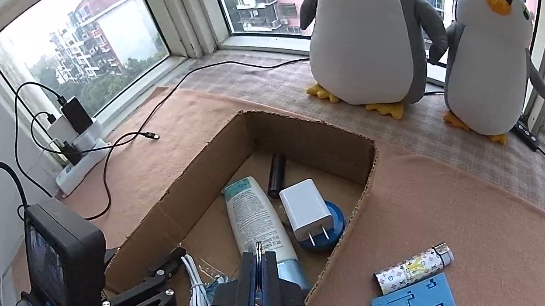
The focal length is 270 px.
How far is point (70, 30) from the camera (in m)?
0.38
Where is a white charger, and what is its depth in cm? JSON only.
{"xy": [308, 213], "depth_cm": 22.7}
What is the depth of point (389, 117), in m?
0.34
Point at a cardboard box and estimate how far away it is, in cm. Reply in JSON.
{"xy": [190, 215], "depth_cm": 29.6}
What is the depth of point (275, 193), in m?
0.28
